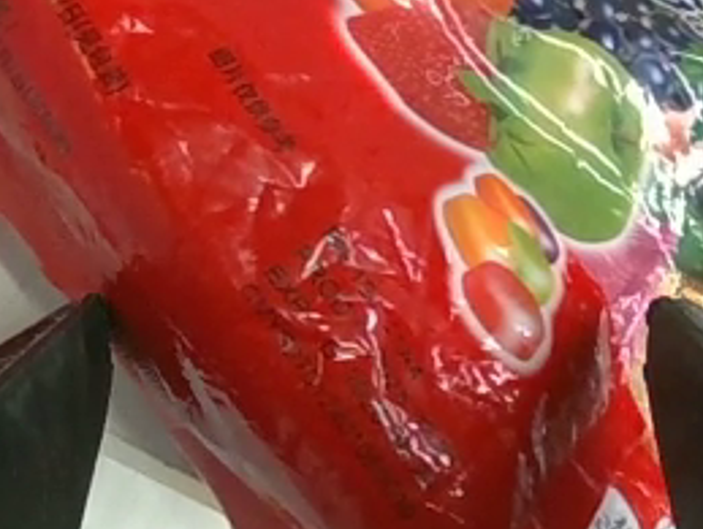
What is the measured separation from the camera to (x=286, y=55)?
143 mm

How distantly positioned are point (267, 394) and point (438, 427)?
0.074 feet

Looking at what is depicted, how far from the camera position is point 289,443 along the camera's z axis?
0.137 m

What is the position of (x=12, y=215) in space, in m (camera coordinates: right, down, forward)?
(-0.053, -0.008, 0.167)

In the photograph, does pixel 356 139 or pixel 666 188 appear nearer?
pixel 356 139

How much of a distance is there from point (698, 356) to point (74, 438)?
0.077 m

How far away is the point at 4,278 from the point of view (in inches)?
6.94

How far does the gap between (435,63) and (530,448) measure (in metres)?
0.056

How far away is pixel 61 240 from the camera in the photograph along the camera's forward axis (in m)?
0.157

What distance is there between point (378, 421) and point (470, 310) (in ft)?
0.064

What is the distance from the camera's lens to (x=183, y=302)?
136 mm

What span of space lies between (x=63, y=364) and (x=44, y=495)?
0.015m

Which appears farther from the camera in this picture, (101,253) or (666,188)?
(666,188)

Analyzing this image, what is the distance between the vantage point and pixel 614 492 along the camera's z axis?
0.155 meters

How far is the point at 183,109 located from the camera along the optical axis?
0.442ft

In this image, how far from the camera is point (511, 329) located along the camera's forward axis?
14.5 cm

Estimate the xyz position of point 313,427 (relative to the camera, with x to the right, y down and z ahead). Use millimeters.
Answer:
(-5, 20, 136)

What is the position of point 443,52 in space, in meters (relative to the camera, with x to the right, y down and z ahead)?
(0.014, -0.031, 0.155)

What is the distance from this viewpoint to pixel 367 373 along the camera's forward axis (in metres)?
0.137
